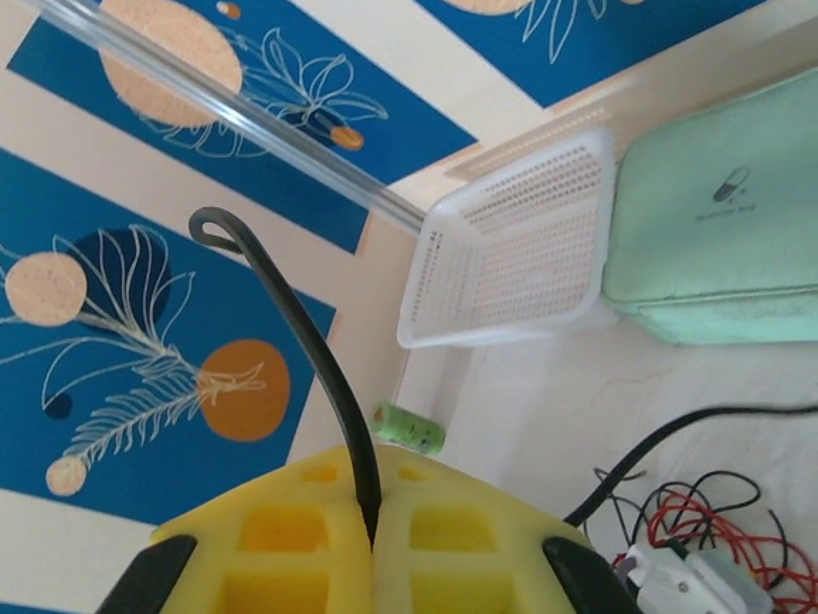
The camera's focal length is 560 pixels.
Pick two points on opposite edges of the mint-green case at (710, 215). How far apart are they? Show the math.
Real span ≈ 23.9 cm
Opposite edges: (710, 109), (710, 342)
Span in the image = 342 - 109 = 233 px
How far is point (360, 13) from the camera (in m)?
0.694
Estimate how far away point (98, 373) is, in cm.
78.6
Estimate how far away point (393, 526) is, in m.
0.068
